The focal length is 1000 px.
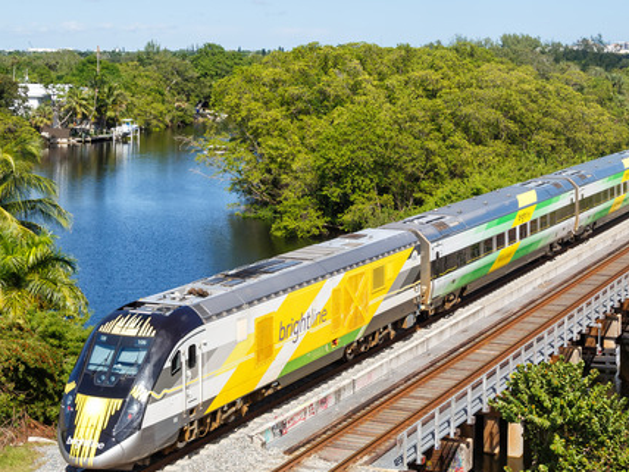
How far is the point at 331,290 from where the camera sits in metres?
27.6

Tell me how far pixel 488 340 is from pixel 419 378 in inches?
209

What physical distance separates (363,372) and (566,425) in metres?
5.76

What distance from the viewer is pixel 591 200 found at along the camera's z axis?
48993 millimetres

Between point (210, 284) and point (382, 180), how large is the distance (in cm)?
4244

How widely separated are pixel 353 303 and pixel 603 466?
874 cm

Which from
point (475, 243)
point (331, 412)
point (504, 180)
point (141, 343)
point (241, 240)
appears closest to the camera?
point (141, 343)

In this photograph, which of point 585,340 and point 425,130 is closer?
point 585,340

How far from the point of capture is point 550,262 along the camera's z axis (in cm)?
4515

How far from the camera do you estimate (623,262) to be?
45.9m

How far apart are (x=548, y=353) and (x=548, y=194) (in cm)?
1273

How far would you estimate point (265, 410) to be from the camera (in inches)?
1020

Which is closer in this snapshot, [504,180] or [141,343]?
[141,343]

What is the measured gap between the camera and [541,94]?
78500 mm

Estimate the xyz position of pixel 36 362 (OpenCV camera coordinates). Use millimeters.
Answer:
(-7070, 3210, 25631)

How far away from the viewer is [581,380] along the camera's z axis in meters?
25.5

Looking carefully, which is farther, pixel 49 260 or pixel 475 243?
pixel 475 243

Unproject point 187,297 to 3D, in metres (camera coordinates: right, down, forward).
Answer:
(-2.99, 1.45, 23.67)

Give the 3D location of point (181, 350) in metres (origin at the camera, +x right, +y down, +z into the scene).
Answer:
(-2.91, 2.51, 21.99)

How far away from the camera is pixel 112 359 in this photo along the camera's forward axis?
2174cm

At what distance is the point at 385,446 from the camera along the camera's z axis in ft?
77.1

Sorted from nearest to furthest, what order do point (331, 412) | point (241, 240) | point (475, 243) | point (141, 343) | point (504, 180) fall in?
1. point (141, 343)
2. point (331, 412)
3. point (475, 243)
4. point (504, 180)
5. point (241, 240)

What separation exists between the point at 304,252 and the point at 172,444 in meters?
8.56
